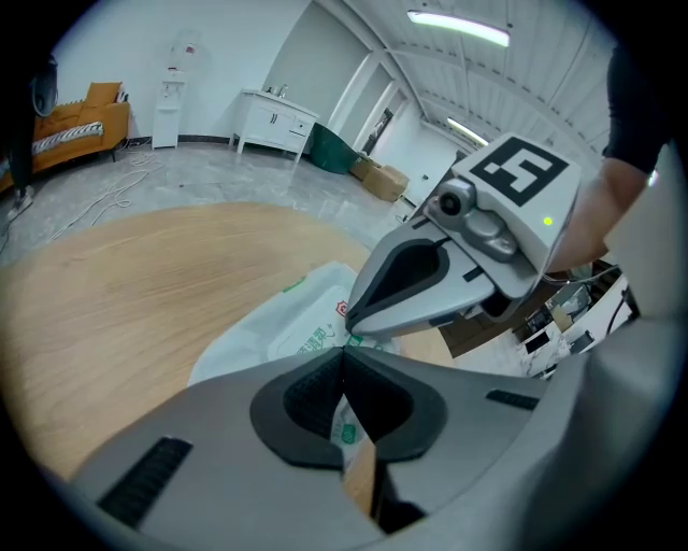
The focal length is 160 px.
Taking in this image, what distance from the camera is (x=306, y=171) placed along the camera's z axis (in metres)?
2.115

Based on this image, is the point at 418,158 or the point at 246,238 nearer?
the point at 246,238

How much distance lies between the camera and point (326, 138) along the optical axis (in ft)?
7.040

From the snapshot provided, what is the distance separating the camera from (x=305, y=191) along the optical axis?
1.589 meters

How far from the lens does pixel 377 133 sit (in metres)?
3.492

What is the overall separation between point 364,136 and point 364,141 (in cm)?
14.4

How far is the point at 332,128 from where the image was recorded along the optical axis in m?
2.624

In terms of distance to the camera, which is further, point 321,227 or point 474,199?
point 321,227

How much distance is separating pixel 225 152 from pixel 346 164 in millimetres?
2097

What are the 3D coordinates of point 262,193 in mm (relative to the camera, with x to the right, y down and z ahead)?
(-634, -624, 1174)

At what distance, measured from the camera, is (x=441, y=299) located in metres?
0.096

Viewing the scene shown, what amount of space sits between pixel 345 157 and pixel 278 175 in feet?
5.259

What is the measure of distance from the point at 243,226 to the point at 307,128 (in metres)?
2.603

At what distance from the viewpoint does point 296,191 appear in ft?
4.853

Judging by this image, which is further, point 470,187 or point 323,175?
point 323,175

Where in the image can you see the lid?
(306, 333)

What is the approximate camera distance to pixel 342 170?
2.862 m

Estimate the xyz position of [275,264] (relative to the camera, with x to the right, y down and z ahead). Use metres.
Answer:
(-0.081, -0.007, 0.194)
